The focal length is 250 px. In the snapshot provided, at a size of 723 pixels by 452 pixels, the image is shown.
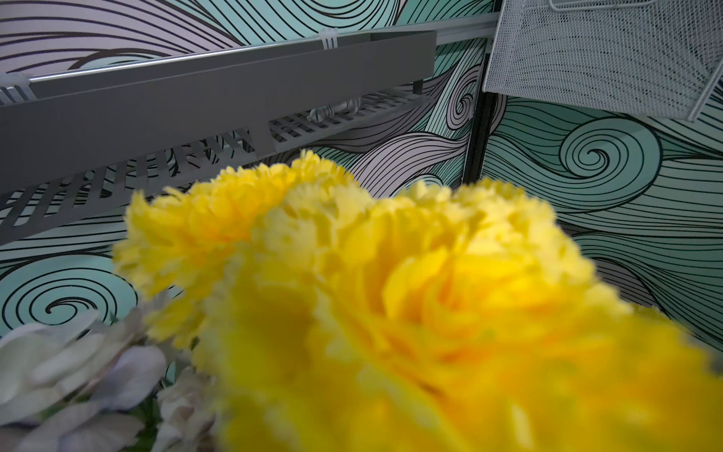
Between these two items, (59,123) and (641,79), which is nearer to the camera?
(59,123)

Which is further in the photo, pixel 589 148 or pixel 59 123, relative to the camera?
pixel 589 148

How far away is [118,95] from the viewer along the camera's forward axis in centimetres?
13.8

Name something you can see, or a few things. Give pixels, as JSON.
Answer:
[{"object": "blurred pom-pom", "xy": [411, 313]}]

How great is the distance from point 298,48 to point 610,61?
0.41m

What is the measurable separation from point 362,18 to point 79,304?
50.1 cm

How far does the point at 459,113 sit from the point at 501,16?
0.550 ft

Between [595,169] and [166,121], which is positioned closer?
[166,121]

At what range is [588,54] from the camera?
0.35 m

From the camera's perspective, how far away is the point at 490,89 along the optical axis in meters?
0.46

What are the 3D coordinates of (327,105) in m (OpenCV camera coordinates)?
(-0.025, -0.097, 0.210)

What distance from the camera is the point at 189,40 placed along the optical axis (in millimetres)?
262

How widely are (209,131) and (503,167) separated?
62.1cm

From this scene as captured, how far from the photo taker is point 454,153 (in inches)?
23.93

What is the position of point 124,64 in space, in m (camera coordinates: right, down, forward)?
(-0.220, -0.147, 0.239)

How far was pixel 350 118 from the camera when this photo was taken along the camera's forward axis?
23.9cm

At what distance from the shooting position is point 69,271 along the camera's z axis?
29.1cm

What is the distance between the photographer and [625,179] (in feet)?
1.43
